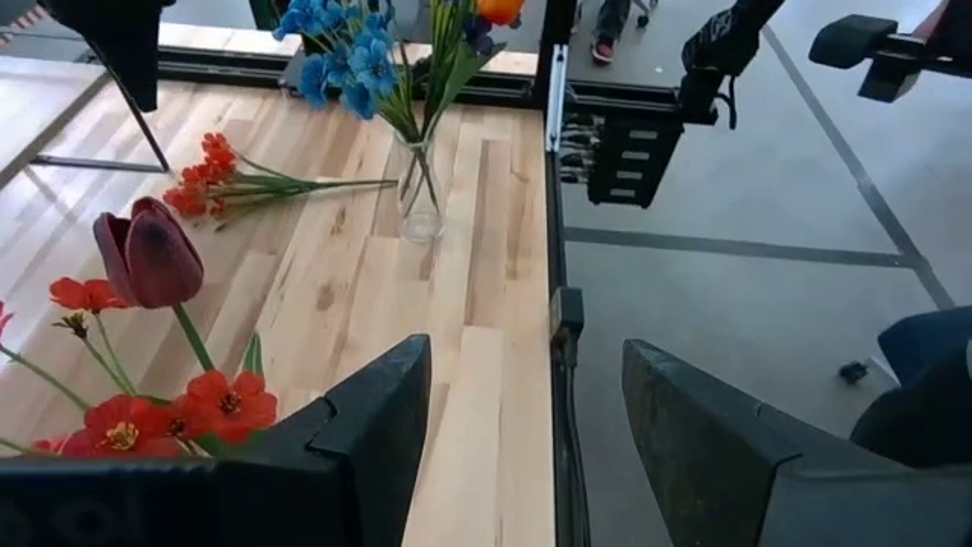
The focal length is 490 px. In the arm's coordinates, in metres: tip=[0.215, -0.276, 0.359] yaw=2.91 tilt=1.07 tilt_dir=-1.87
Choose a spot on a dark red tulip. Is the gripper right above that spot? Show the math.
Dark red tulip: pixel (154, 265)
Going straight down, the gripper lands: below the image
Offset right in the image ≈ -0.143 m
Offset up in the image ≈ 0.081 m
Image right, in the arm's axes = (cos(yaw), sin(yaw)) = (cos(2.91), sin(2.91)) = (-0.973, 0.230)
Image up, in the arm's axes = (-sin(yaw), cos(yaw)) = (-0.230, -0.973)
Move = offset right · image right + offset up · image up = -0.143 · (-0.973, 0.230) + 0.081 · (-0.230, -0.973) = (0.121, -0.112) m
New position = tip + move = (0.215, -0.276) + (0.121, -0.112) = (0.336, -0.388) m
Length of the move = √(0.121² + (-0.112)²) = 0.165 m
Lined up (within 0.02 m)? 0.165 ≥ 0.02, so no
